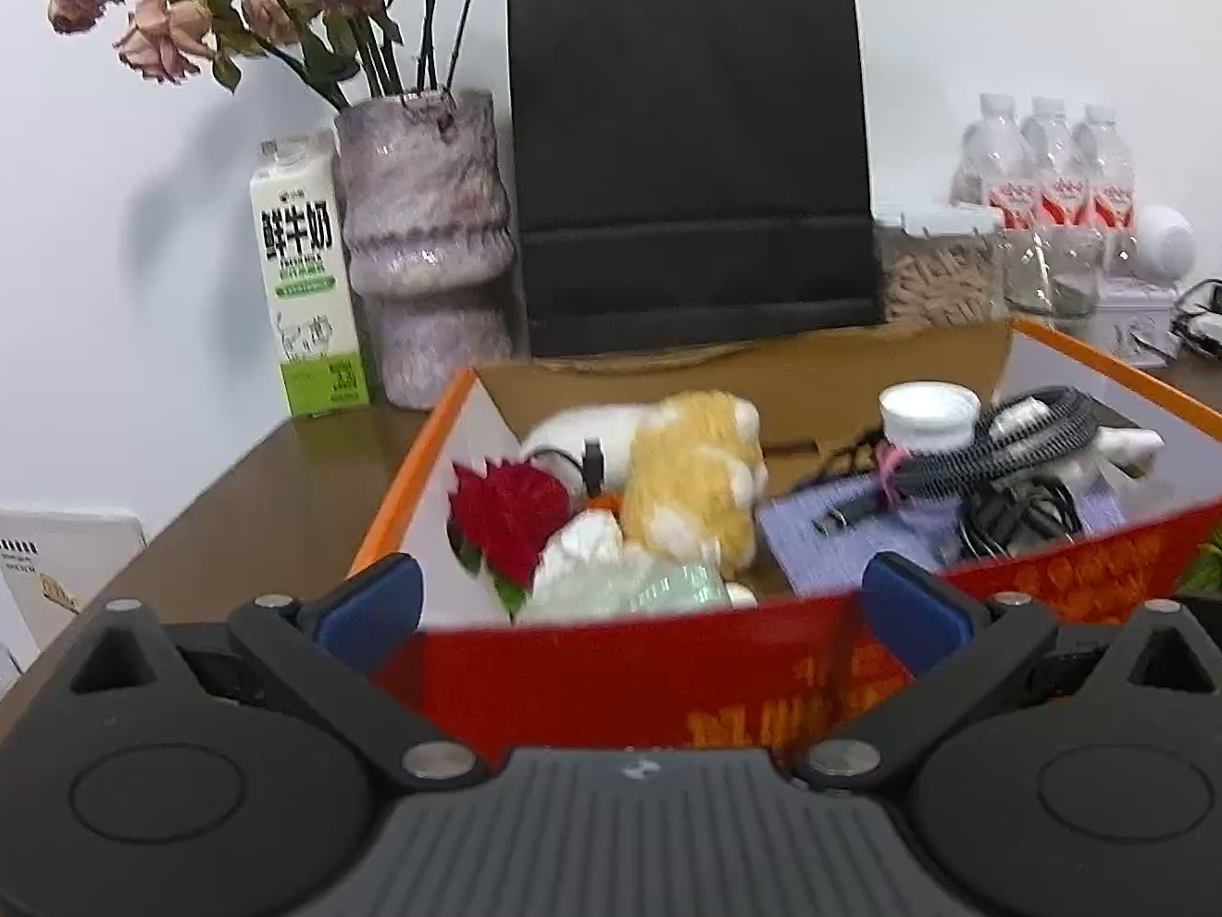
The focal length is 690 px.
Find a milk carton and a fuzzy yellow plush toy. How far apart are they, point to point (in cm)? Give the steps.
Milk carton: pixel (296, 217), depth ≈ 49.4 cm
Fuzzy yellow plush toy: pixel (697, 476), depth ≈ 27.1 cm
Offset in the image plane ≈ 34.5 cm
Depth offset = 49.4 - 27.1 = 22.3 cm
Distance = √(offset in the image plane² + depth offset²) = √(34.5² + 22.3²) = 41.1 cm
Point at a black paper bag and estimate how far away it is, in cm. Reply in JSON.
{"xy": [692, 167], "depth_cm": 47.3}
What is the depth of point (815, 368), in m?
0.381
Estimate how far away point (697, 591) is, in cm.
19.6
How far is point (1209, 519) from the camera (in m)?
0.165
